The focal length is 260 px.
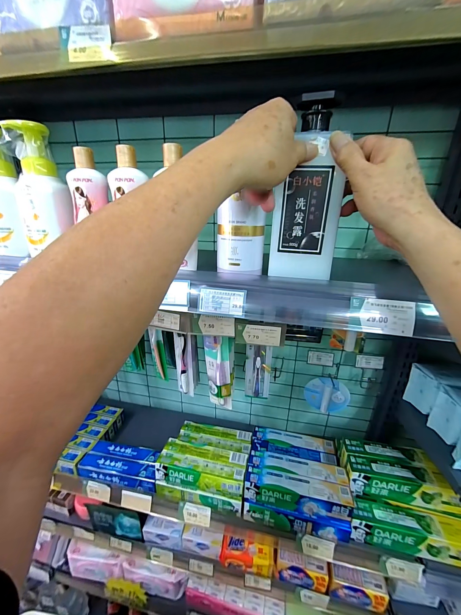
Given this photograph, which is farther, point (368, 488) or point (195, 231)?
point (368, 488)

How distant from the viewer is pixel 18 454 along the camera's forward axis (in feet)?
0.40

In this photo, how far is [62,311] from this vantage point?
125 millimetres

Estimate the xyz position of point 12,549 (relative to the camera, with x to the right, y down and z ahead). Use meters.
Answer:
(-0.097, 0.108, 0.114)

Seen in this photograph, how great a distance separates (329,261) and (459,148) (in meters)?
0.35

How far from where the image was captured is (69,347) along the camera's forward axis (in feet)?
0.42

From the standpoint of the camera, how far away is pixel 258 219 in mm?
329

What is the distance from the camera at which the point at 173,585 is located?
0.75 metres

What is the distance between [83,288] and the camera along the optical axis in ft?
0.44

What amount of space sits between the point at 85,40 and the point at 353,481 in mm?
813

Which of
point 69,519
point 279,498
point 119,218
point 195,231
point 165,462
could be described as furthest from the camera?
point 69,519

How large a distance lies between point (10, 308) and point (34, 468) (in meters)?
0.08

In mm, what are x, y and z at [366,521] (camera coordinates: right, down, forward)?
(254, 400, 477)

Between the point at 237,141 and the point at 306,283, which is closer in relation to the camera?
the point at 237,141

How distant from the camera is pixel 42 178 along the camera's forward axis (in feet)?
1.23

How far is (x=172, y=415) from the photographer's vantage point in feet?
2.86

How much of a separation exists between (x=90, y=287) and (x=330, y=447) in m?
0.69

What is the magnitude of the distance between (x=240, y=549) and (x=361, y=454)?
1.185 feet

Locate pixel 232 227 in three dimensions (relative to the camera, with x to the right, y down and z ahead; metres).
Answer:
(0.002, -0.105, 0.335)

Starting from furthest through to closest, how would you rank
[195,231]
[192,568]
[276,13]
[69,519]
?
[69,519] > [192,568] > [276,13] > [195,231]

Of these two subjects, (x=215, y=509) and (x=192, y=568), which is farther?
(x=192, y=568)

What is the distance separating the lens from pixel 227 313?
332mm

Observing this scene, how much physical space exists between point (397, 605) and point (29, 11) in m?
1.19
